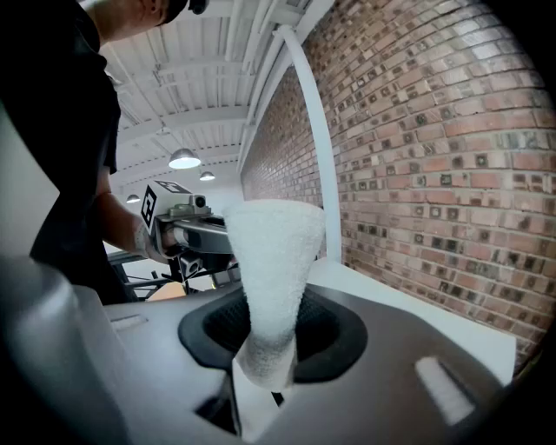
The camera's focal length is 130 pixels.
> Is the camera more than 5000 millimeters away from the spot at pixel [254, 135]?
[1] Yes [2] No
2
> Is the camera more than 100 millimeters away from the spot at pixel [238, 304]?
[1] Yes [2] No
2
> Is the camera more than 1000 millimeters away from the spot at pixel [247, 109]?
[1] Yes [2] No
1
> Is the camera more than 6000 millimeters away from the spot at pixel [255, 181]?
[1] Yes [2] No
2
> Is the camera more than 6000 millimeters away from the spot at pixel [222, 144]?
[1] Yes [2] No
2
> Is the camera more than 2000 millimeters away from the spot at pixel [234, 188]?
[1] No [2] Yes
2
